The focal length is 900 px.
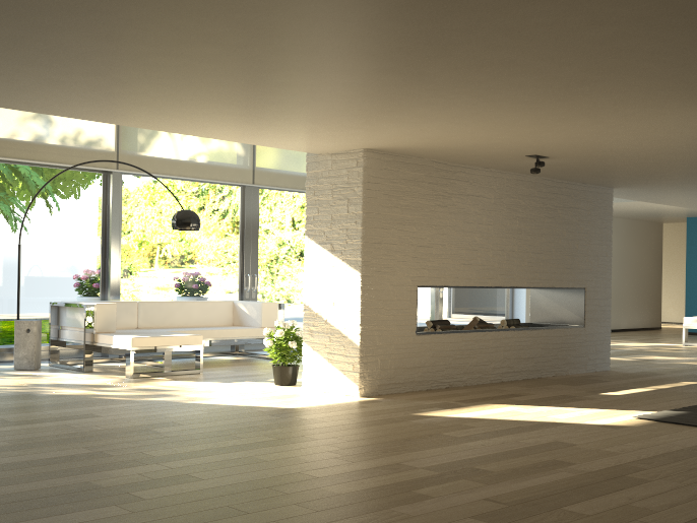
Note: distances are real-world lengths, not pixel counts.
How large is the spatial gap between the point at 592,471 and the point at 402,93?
2.23m

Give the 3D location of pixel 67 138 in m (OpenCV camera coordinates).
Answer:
(-2.99, -1.31, 9.67)

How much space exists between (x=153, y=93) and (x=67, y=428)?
6.75ft

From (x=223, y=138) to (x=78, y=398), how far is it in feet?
7.26

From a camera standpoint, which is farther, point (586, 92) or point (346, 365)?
point (346, 365)

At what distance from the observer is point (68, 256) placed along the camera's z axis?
32.3ft

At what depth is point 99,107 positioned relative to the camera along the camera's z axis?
18.3ft

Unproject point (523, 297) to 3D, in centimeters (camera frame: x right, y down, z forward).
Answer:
(298, 60, 1524)

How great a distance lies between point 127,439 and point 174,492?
1327mm

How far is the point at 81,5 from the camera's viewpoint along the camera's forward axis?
348cm

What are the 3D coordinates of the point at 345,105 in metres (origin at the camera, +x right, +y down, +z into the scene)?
(-0.01, -0.92, 5.33)

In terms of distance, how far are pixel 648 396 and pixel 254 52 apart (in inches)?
190

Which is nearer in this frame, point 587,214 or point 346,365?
point 346,365

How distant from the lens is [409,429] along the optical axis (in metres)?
5.58

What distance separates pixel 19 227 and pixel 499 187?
4.97 metres

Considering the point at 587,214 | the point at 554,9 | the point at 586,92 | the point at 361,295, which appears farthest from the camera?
the point at 587,214

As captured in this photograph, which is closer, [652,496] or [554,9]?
[554,9]

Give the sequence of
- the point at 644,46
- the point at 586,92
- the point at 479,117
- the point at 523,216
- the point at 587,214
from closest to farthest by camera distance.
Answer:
1. the point at 644,46
2. the point at 586,92
3. the point at 479,117
4. the point at 523,216
5. the point at 587,214

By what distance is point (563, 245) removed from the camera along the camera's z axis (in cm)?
898

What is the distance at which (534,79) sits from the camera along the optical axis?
4559mm

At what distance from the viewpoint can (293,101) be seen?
5245 millimetres

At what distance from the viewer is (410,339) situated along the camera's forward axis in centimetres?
744

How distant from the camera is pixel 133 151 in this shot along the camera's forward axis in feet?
33.5
